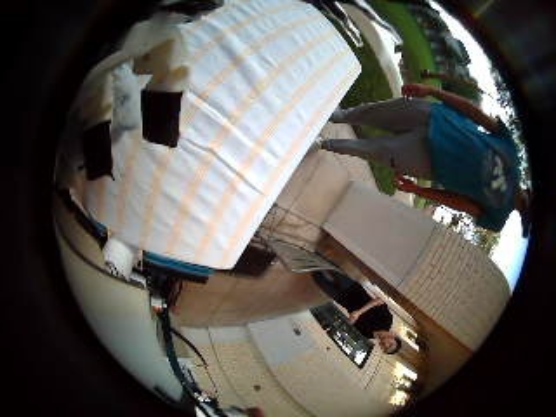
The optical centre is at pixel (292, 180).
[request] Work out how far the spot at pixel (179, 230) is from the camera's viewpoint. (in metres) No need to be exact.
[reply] Roughly 0.20 m.
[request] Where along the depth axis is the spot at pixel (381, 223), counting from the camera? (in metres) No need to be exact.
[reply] Looks like 1.23 m.
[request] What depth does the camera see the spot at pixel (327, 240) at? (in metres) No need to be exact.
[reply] That's 1.98 m.
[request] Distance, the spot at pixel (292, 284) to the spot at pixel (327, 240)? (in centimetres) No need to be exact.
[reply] About 103 cm apart.
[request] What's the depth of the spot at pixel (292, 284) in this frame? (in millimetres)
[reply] Approximately 2043 mm.
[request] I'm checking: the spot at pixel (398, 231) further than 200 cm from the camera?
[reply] No
